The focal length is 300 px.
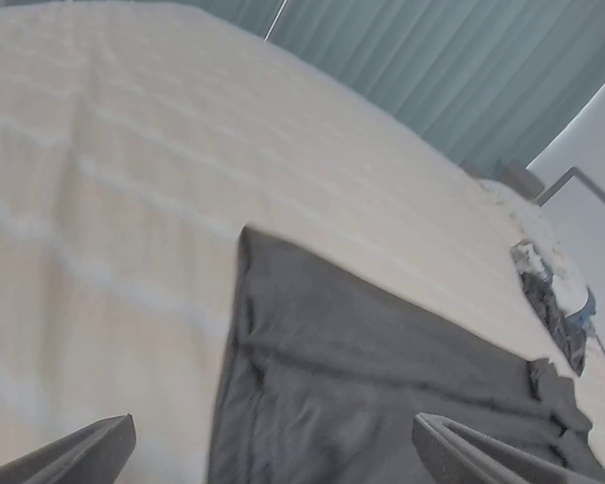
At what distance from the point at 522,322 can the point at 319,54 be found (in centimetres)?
147.9

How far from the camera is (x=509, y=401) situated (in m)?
0.249

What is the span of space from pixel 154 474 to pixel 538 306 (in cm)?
75.0

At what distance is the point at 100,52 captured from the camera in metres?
0.313

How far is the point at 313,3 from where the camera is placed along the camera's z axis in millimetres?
1266

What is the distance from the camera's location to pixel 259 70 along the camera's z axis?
62.0cm

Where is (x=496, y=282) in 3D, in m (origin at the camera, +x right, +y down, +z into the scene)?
(0.367, 0.069, 0.517)

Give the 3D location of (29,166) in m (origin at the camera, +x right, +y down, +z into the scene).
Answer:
(-0.173, -0.054, 0.147)

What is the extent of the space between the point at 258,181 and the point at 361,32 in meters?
1.486

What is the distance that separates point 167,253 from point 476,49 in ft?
6.029

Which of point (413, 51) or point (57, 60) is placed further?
point (413, 51)

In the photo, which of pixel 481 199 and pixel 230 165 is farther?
pixel 481 199

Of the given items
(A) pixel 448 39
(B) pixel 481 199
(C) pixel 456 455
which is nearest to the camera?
(C) pixel 456 455

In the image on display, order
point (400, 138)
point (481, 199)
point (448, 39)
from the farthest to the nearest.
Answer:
1. point (448, 39)
2. point (481, 199)
3. point (400, 138)

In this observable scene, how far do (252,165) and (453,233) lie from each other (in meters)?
0.418

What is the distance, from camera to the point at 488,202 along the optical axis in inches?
45.28

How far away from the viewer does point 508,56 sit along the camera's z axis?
4.351ft

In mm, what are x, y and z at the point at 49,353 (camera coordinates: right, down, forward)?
(-108, 46, 97)

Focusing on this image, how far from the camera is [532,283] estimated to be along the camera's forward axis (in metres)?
0.605

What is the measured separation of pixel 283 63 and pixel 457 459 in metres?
0.973

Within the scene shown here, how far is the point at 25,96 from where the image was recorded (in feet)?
0.610

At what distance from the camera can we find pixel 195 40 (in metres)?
0.573

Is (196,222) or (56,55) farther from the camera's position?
(56,55)
